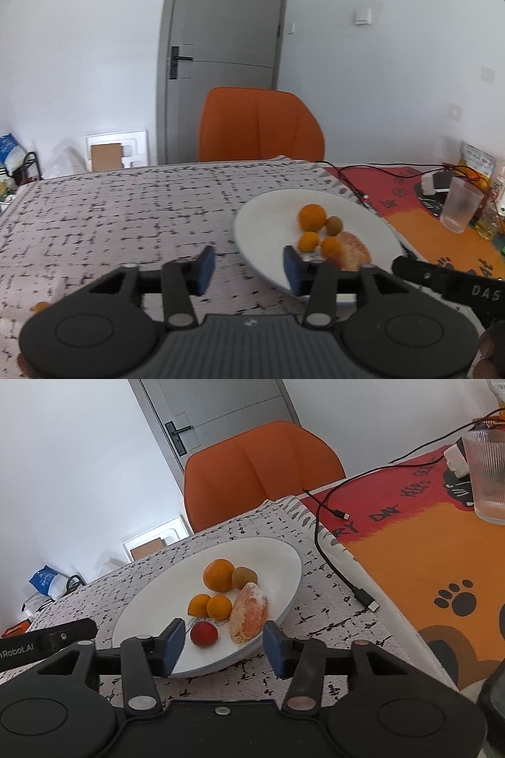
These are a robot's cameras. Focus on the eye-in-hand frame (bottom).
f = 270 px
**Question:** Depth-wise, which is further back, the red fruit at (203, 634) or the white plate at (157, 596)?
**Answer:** the white plate

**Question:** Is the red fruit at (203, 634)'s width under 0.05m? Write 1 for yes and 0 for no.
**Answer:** 1

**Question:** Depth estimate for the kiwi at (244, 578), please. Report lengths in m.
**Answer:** 0.28m

